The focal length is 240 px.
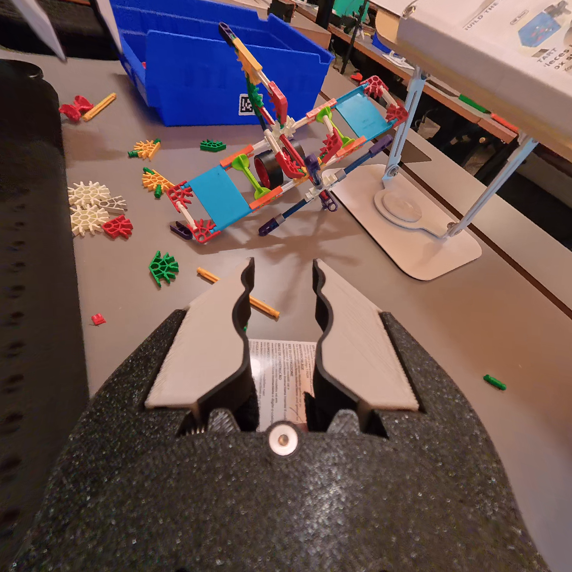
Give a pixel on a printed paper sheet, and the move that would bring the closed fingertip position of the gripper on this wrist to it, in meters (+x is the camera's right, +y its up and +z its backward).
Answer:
(280,371), offset (-0.005, -0.078, -0.024)

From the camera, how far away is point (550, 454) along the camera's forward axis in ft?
0.662

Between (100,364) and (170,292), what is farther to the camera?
(170,292)

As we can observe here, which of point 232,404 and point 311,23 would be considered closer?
point 232,404

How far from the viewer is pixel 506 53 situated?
0.613ft

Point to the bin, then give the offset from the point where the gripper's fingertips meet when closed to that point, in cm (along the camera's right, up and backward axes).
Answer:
(216, 68), offset (-9.3, 27.5, -16.7)

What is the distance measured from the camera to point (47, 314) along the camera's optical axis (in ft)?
0.529

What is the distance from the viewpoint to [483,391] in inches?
8.74

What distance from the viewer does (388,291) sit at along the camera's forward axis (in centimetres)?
26.6

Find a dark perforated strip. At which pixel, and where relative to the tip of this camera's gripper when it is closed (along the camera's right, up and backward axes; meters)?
(31,247), offset (-0.194, 0.014, -0.030)

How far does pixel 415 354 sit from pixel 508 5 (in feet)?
1.113

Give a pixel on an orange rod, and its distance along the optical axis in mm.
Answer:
(263, 304), 215 mm

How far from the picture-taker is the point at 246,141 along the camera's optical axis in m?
0.380

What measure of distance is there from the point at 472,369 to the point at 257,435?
26.3 centimetres

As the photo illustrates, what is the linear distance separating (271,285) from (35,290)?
17.5cm

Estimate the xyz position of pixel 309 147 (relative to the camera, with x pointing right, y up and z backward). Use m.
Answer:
(0.042, 0.239, -0.416)

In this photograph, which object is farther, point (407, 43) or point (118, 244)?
point (407, 43)

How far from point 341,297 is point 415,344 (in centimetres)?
3.3

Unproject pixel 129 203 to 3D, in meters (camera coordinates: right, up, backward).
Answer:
(-0.166, 0.088, -0.255)

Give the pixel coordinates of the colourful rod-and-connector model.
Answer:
(278,164)

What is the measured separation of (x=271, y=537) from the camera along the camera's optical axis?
39 millimetres

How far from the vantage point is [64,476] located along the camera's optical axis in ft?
0.159
